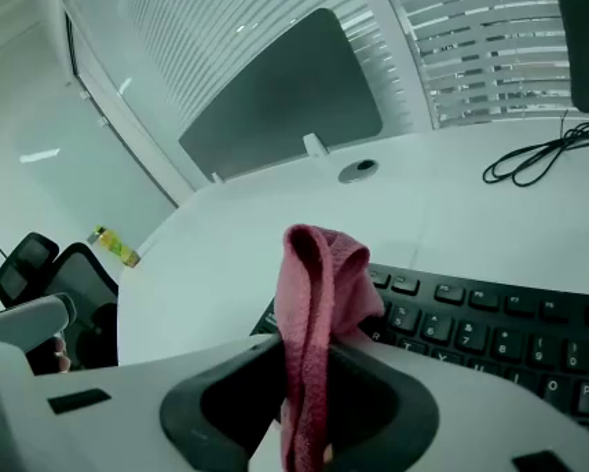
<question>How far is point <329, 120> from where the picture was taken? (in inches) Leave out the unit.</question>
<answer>14.9</answer>
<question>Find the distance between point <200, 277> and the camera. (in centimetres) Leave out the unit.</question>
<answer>33.9</answer>
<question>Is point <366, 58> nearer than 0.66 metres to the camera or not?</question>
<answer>yes</answer>
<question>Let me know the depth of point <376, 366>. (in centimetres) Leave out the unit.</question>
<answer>6.7</answer>
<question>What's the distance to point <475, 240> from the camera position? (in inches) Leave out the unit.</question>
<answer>5.3</answer>
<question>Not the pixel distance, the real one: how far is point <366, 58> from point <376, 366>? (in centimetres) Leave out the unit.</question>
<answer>42.8</answer>
